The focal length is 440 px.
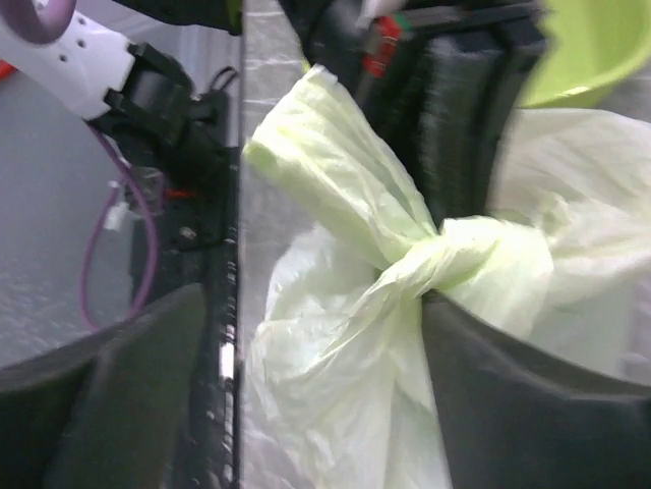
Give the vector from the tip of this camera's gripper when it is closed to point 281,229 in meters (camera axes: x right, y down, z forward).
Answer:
(-0.038, -0.033, 0.292)

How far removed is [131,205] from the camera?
19.87 inches

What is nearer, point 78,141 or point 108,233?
point 108,233

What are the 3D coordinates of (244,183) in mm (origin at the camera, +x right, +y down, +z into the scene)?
(-87, -65, 475)

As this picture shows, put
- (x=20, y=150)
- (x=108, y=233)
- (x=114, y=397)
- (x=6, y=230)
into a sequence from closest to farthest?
(x=114, y=397) < (x=108, y=233) < (x=6, y=230) < (x=20, y=150)

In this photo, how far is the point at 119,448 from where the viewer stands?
3.27 inches

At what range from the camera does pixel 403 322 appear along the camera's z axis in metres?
0.149

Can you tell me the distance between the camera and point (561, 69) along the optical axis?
1.339 ft

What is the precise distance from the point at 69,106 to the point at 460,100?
334mm

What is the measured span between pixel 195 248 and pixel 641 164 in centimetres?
38.0

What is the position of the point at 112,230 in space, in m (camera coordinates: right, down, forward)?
(-0.244, -0.016, 0.504)

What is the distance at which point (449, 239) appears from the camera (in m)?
0.143

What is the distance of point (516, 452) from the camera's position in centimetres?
6.7

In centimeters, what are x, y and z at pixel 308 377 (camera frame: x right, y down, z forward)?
(-0.6, 4.8, 16.1)

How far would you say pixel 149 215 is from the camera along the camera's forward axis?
1.594ft

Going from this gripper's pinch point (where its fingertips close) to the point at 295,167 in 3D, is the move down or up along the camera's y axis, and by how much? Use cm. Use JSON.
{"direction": "up", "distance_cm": 4.3}

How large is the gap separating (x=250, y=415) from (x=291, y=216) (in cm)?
18.9

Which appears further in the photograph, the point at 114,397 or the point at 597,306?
the point at 597,306

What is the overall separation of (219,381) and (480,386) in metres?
0.358

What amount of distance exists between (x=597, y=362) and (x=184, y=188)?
1.341ft

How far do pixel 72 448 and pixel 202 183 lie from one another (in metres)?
0.427

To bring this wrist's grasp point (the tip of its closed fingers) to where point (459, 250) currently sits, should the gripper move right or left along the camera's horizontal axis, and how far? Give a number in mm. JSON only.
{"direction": "right", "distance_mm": 48}

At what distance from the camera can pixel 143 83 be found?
36.7cm

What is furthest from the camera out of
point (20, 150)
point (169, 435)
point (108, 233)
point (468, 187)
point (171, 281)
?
point (20, 150)

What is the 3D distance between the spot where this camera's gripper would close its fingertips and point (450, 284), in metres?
0.047

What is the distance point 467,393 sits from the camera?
88 millimetres
